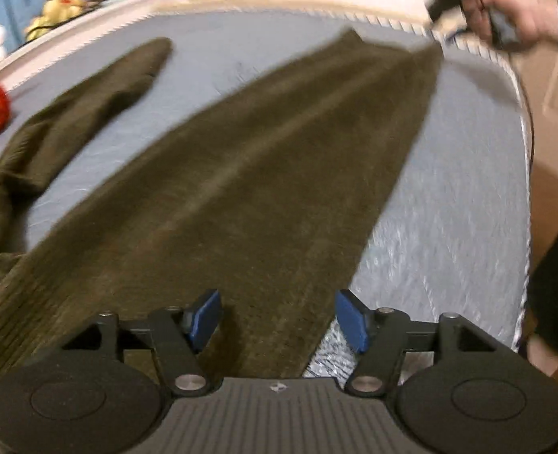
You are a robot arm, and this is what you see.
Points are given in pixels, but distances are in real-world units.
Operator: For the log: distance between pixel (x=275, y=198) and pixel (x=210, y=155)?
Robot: ~0.082 metres
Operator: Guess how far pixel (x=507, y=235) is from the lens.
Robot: ~0.198 metres
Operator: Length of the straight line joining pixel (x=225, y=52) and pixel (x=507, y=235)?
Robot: ~0.593 metres
